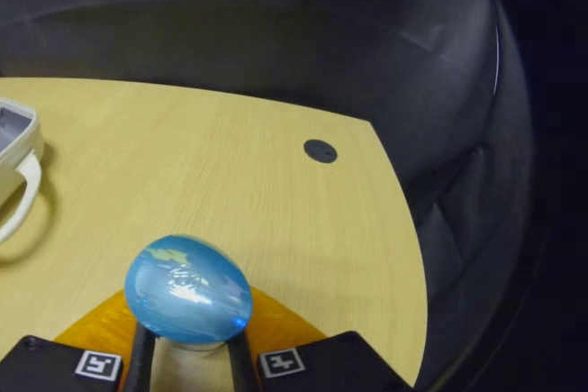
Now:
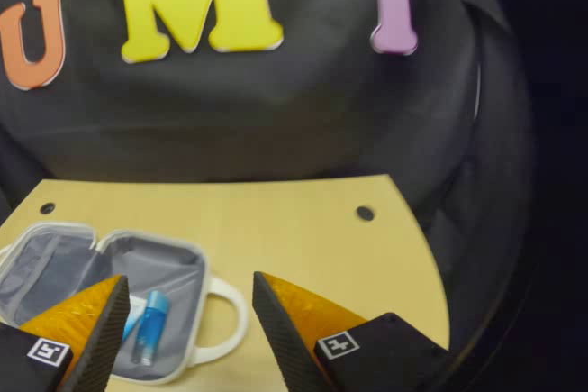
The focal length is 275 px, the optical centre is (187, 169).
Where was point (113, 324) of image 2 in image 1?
on the gripper
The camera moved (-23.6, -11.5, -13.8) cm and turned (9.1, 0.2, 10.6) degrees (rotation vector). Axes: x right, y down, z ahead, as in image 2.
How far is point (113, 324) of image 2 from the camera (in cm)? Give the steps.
Match in image 1: it moves with the camera, so can't triangulate
Depth ≈ 10.3 cm
